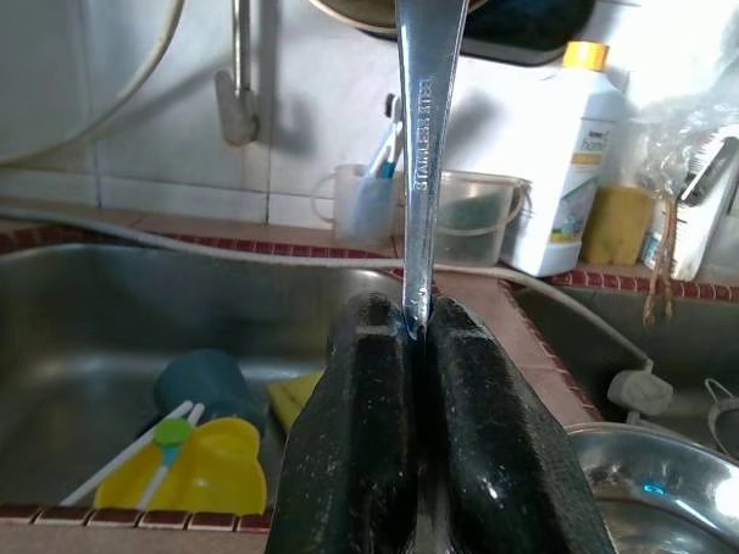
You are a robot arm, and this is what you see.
Question: From this vantage point, how far off is the yellow cup near x=215, y=467? A rough figure will do.
Answer: ~14 inches

Question: camera distance: pixel x=214, y=262 less than the spoon handle near x=427, y=131? Reply YES or NO.
Answer: NO

Question: Distance from camera: which is greater, the blue cup near x=203, y=381 or pixel x=371, y=238?
Answer: pixel x=371, y=238

Question: Is pixel x=724, y=209 nearer the camera than pixel x=201, y=467, or is it the reverse?
Answer: pixel x=201, y=467

Question: Could you estimate how far pixel x=209, y=56 is from the camera? A rough figure will do.
Answer: ~20 inches

Question: What's the as-the-crow-flies distance from pixel x=724, y=209 to the spoon handle near x=427, y=131? A rough figure will do.
Answer: ~23 inches

Question: Check whether the distance from the camera to pixel x=222, y=291 is below 30 inches. Reply YES or NO.
Answer: YES

